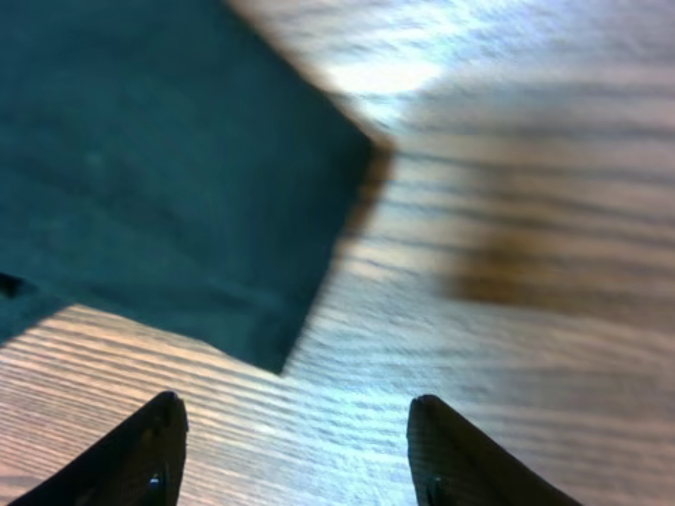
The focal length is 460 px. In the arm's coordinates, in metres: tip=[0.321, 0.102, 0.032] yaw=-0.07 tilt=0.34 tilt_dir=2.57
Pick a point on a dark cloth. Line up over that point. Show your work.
Dark cloth: pixel (107, 163)
Where the gripper would land: (339, 331)
Error right in the image ≈ -0.073 m
Error up in the image ≈ 0.047 m
Image right, in the arm's axes = (cos(yaw), sin(yaw)) = (cos(-0.07), sin(-0.07)) = (0.998, -0.070)
Image up, in the arm's axes = (-sin(yaw), cos(yaw)) = (0.070, 0.998)
Move = error right × image right + error up × image up = -0.073 × (0.998, -0.070) + 0.047 × (0.070, 0.998) = (-0.070, 0.052) m
New position = tip + move = (0.321, 0.102) + (-0.070, 0.052) = (0.251, 0.154) m
Length of the move = √((-0.070)² + 0.052²) = 0.087 m
Lined up before the move (within 0.02 m)? 0.087 ≥ 0.02, so no
